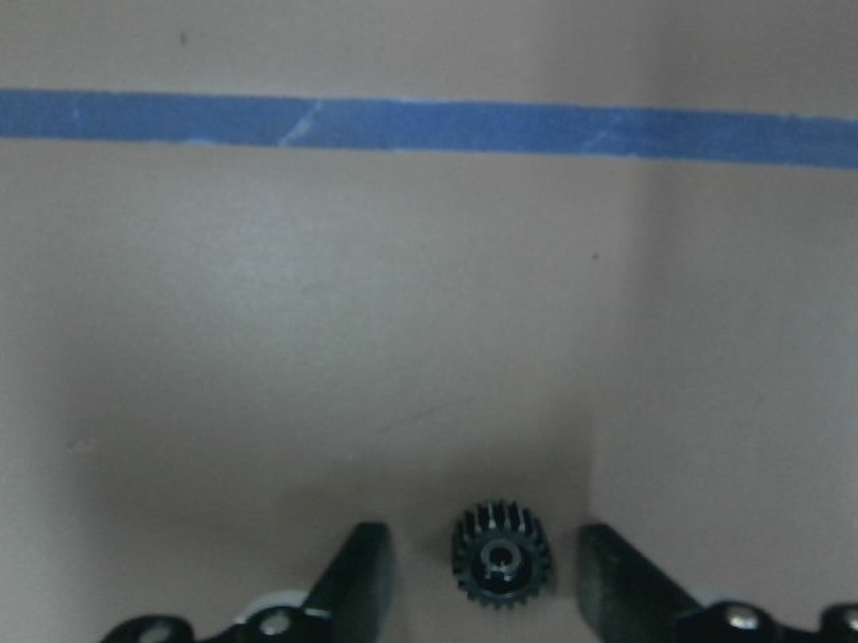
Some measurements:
<question>How far away from the viewer does the gear at <502, 556> sit (cm)?</question>
<answer>Approx. 13.9 centimetres</answer>
<question>Across, is the gear at <502, 556> bigger than 5 centimetres?</question>
<answer>No</answer>
